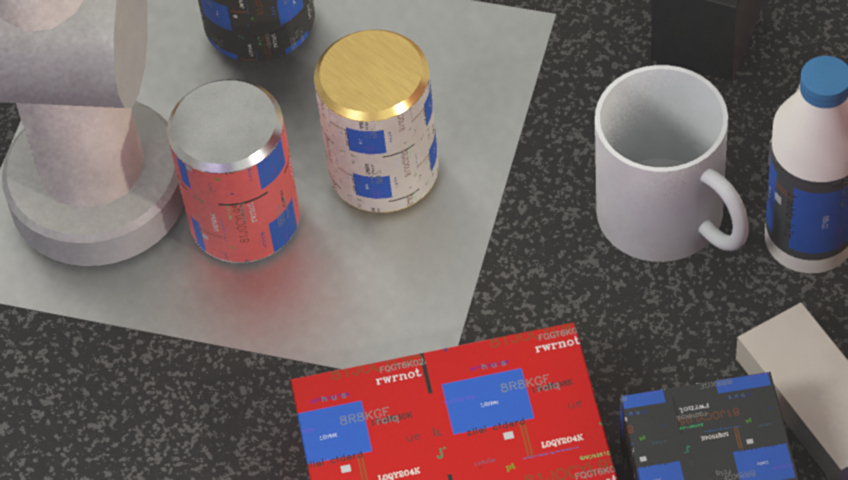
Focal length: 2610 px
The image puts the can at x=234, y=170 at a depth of 1.6 meters.
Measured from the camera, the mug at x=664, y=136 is 1.7 meters away.
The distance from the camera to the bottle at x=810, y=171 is 1.6 meters.
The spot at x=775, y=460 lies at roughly 1.5 meters from the camera.
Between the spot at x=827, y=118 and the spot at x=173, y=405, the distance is 0.5 meters.
